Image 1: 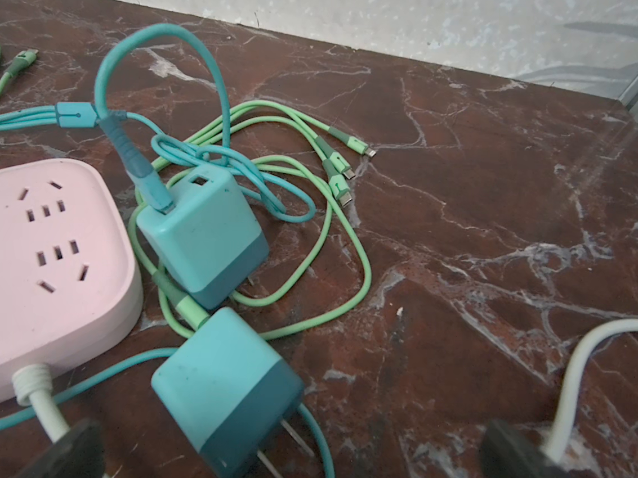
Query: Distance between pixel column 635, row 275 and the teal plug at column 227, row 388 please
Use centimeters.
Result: 26.2
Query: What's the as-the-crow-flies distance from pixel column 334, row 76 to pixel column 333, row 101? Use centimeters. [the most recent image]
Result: 3.9
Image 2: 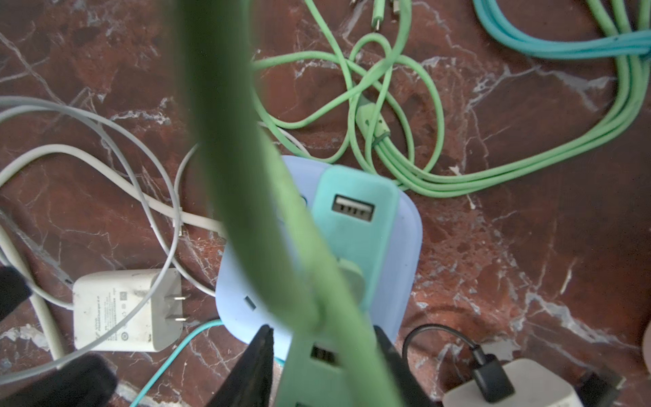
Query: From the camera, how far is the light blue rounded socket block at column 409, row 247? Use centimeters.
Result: 11.3
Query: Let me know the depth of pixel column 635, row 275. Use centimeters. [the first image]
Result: 25.9
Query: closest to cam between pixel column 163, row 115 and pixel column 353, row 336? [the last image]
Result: pixel column 353, row 336
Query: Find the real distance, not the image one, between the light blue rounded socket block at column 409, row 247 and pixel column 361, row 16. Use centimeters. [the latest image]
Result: 14.0
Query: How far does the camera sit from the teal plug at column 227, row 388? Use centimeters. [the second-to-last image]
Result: 13.8
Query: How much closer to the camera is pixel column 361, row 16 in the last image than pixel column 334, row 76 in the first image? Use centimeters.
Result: 19.2
